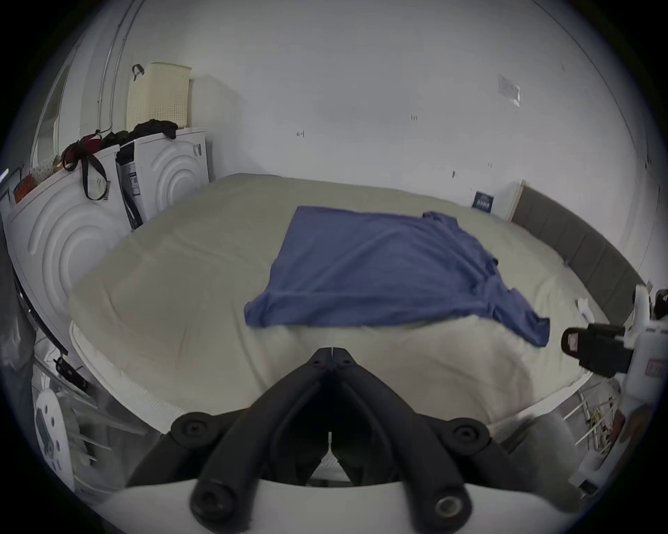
What's the camera's distance to the point at (336, 247)?
1) 0.449 m 2) 0.300 m
1) 0.449 m
Tell me the distance from the camera to the point at (500, 286).
1) 0.343 m 2) 0.163 m
1) 0.343 m
Find the depth of the point at (402, 193).
1) 1.008 m 2) 1.705 m 3) 0.596 m
1) 1.008 m
What's the camera depth reading for the point at (448, 209)?
1) 2.935 m 2) 1.634 m 3) 0.910 m
3) 0.910 m
Which is at less depth: the point at (384, 388) or the point at (289, 335)?
1) the point at (289, 335) 2) the point at (384, 388)
2) the point at (384, 388)
From this vantage point, how far off is the point at (230, 371)?
1) 0.207 m 2) 0.301 m
1) 0.207 m
Kindly provide the distance between the point at (402, 193) and the point at (289, 335).
1) 0.359 m 2) 1.004 m 3) 0.601 m
2) 1.004 m
How far do you reckon the point at (336, 247) is from the point at (230, 371)?
1) 0.713 m 2) 0.331 m 3) 0.226 m 4) 0.486 m
2) 0.331 m
